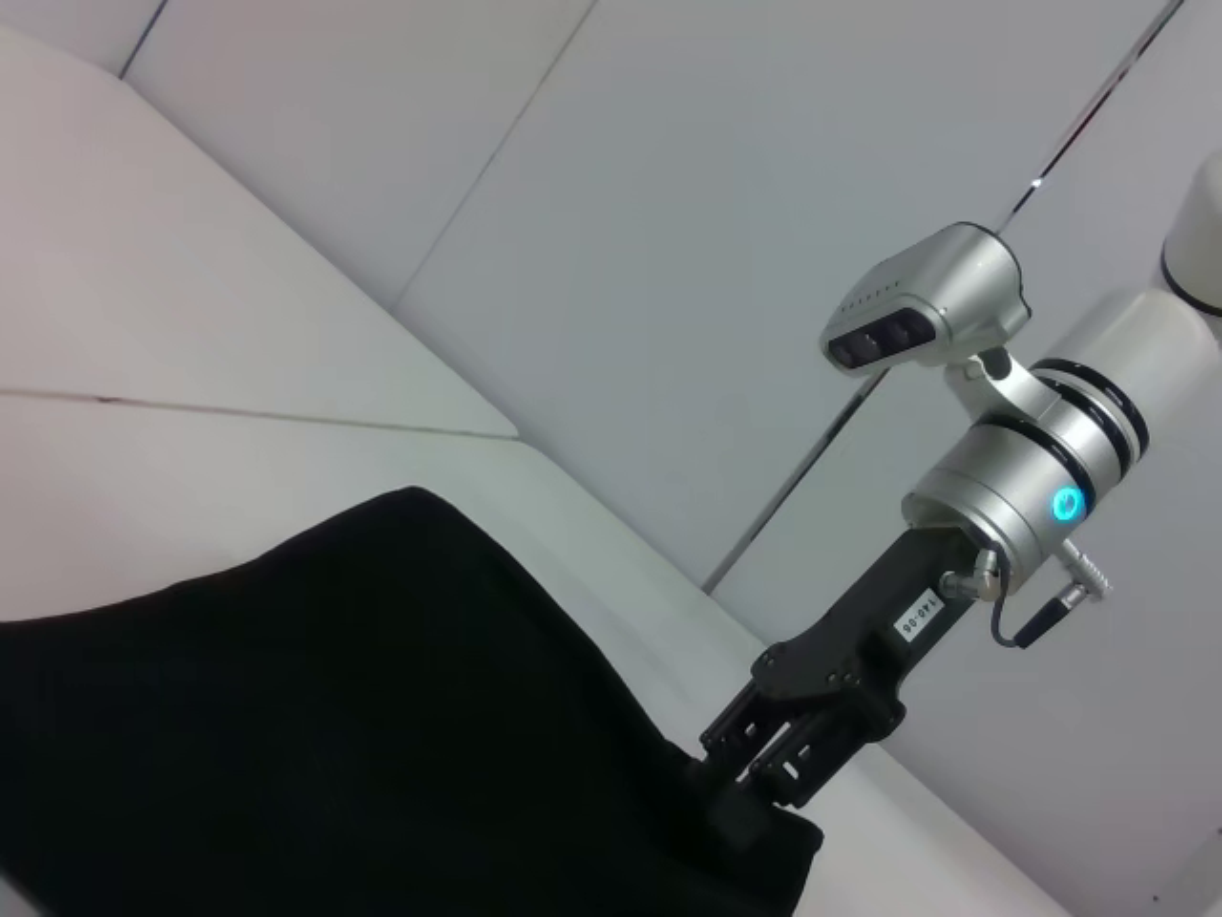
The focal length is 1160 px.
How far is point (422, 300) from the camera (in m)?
1.03
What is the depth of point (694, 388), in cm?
93.9
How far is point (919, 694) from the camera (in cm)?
88.2
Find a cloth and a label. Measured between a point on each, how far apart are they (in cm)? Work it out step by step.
Cloth: at (358, 721), depth: about 42.9 cm
Label: at (927, 606), depth: about 48.9 cm
Offset across the image: about 22.9 cm
Depth offset = 48.9 - 42.9 = 6.0 cm
Total distance = sqrt(offset across the image^2 + depth offset^2) = sqrt(22.9^2 + 6.0^2) = 23.7 cm
